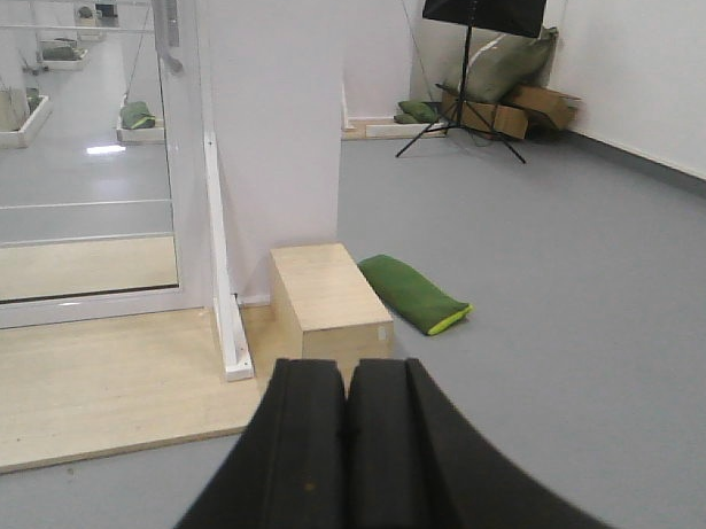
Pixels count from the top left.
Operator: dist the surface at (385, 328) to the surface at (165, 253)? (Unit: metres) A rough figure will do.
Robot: 0.75 metres
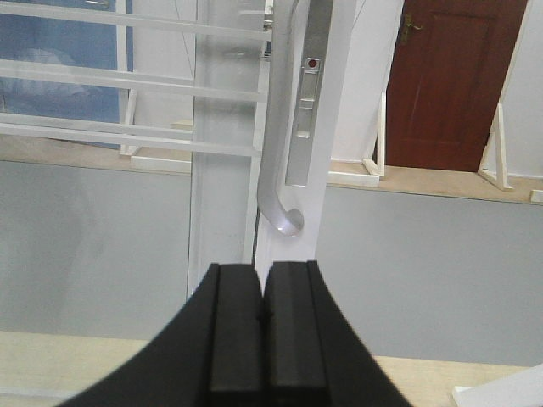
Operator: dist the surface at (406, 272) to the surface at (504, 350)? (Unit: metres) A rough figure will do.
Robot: 0.49 metres
